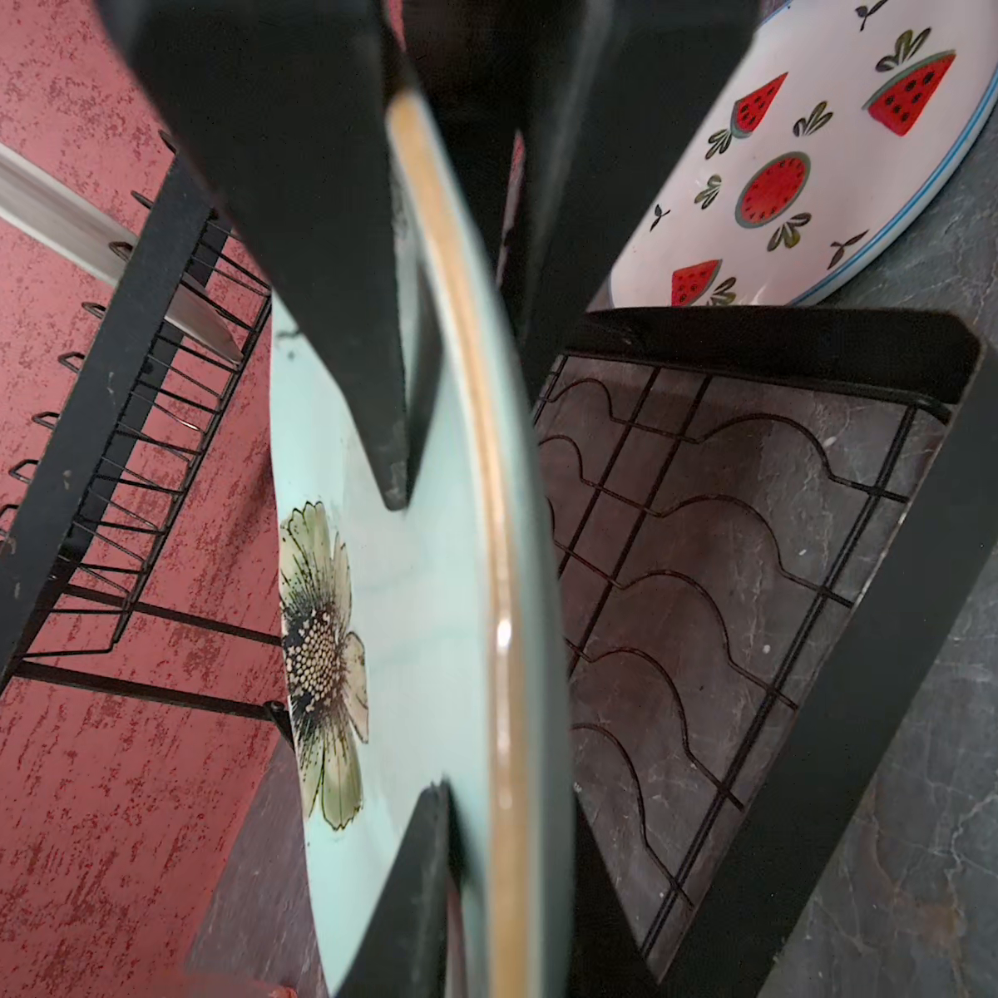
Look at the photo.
Check the distance from my fingertips to the watermelon-print white round plate @ (845,119). Use centimeters. Use a full sentence.
From the fingertips, the distance to the watermelon-print white round plate @ (845,119) comes to 33.2 cm.
